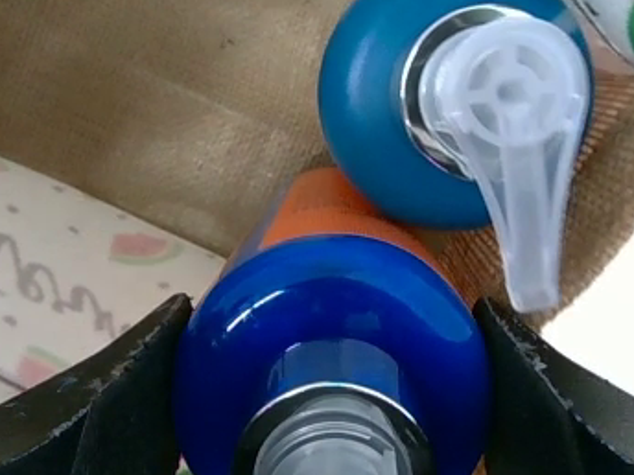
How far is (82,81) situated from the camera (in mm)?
273

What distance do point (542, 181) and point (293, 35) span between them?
0.189 m

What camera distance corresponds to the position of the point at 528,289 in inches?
4.05

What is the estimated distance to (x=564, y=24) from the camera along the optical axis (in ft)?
0.446

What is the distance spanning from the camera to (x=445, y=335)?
0.383 ft

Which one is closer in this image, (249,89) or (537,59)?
(537,59)

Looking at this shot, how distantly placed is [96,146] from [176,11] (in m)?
0.059

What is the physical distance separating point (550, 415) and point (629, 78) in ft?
0.273

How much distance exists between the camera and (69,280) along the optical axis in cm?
21.8

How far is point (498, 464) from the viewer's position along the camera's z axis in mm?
117

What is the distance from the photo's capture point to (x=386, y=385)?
0.103 m

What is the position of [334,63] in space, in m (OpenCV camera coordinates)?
(0.004, -0.035, 0.142)

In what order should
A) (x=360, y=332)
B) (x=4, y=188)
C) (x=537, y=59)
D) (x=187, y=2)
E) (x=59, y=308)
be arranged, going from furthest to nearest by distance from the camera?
(x=187, y=2) → (x=4, y=188) → (x=59, y=308) → (x=360, y=332) → (x=537, y=59)

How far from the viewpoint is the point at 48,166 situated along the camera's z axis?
279mm

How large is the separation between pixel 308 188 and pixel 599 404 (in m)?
0.110

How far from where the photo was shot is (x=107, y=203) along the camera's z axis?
0.281 m

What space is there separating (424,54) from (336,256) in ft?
0.119

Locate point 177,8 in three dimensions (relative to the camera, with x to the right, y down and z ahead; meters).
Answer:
(-0.052, -0.086, 0.268)

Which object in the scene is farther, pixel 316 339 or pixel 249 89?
pixel 249 89

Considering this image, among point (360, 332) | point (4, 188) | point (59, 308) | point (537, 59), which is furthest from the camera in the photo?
point (4, 188)

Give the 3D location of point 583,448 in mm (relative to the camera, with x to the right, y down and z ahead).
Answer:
(29, 23, 77)

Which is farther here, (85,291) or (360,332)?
(85,291)

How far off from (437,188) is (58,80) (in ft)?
0.612
